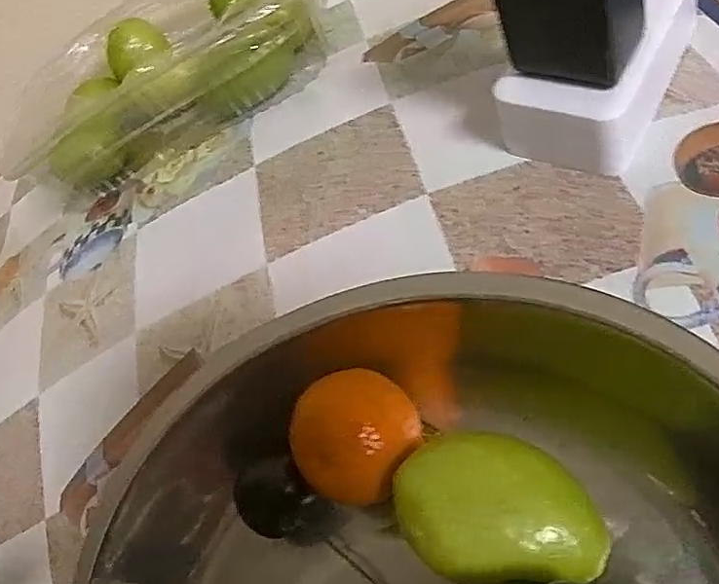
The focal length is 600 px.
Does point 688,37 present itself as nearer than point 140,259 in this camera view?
Yes

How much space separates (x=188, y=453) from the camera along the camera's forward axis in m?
0.177

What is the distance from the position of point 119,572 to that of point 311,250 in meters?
0.134

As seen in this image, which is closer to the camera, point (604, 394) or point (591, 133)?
point (604, 394)

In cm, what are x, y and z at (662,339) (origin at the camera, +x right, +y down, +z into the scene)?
(7.1, 0.9, 12.9)

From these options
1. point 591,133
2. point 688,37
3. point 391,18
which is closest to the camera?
point 591,133

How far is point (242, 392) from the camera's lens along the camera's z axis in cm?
17.6

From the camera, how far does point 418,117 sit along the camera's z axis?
248 mm

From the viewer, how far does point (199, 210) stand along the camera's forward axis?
0.891 feet

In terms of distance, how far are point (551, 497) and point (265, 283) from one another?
0.472 ft

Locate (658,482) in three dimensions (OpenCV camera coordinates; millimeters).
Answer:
(78, 48, 137)

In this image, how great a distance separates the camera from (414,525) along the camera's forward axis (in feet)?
0.431

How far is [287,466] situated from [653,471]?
4.04 inches

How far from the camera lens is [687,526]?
0.129 meters

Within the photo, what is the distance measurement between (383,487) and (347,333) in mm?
45

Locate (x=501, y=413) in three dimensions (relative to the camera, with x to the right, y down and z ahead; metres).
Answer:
(0.040, 0.034, 0.163)

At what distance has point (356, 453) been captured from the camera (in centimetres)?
14.8

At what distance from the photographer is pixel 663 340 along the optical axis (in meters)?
0.129

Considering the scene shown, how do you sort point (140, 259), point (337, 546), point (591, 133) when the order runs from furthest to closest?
point (140, 259)
point (591, 133)
point (337, 546)

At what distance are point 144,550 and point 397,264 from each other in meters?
0.129

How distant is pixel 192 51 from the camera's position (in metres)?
0.255

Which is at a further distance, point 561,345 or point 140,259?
point 140,259
